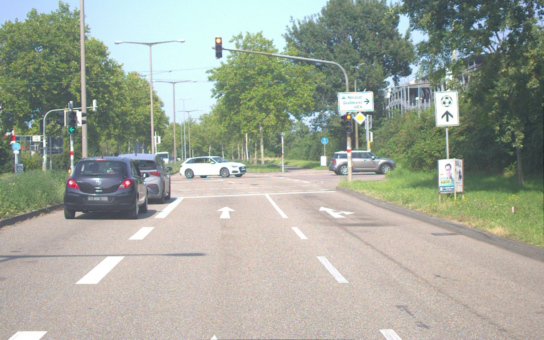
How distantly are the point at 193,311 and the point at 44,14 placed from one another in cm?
7300

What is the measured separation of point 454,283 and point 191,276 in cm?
332

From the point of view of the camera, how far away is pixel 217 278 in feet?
39.9

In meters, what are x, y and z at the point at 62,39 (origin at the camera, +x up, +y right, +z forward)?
(9.76, -16.10, 75.32)

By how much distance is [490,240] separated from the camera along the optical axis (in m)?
16.7

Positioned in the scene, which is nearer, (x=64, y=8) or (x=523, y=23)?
(x=523, y=23)

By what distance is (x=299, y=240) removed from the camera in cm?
1744

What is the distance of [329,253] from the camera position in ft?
50.7

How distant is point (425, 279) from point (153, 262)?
4.07 meters

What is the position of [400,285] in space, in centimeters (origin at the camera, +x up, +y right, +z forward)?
(-140, 155, 1155)

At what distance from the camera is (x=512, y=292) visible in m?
10.9

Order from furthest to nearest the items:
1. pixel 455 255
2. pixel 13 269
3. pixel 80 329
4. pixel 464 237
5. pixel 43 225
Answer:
pixel 43 225 > pixel 464 237 > pixel 455 255 > pixel 13 269 > pixel 80 329

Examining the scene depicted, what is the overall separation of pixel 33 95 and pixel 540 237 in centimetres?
6411

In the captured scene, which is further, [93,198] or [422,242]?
[93,198]

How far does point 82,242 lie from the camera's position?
16.8 metres

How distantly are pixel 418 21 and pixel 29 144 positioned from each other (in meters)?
50.9

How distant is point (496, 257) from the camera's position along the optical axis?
14.6 meters

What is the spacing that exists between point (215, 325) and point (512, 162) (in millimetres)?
27823

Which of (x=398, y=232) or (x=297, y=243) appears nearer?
(x=297, y=243)

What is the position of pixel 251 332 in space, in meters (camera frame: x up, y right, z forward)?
(-1.44, -0.16, 8.47)

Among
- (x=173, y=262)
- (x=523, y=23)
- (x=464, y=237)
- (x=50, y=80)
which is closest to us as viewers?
(x=173, y=262)

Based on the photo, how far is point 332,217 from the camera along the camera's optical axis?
24128 millimetres

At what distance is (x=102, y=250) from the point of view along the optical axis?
15569 millimetres
